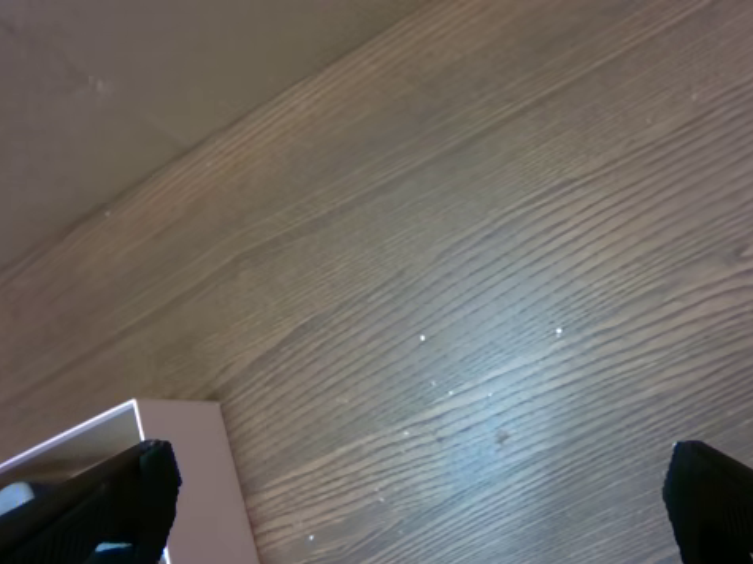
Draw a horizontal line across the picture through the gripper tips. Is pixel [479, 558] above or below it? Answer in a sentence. Pixel [479, 558] appears below the gripper tips in the picture.
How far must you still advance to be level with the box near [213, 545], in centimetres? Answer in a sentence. The approach depth from the fingertips to the box near [213, 545] is about 20.4 centimetres.
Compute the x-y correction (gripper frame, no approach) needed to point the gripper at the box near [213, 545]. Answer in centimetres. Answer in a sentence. The gripper should go 15.8 centimetres to the left and 28.1 centimetres down.
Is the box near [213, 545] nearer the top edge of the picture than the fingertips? No.
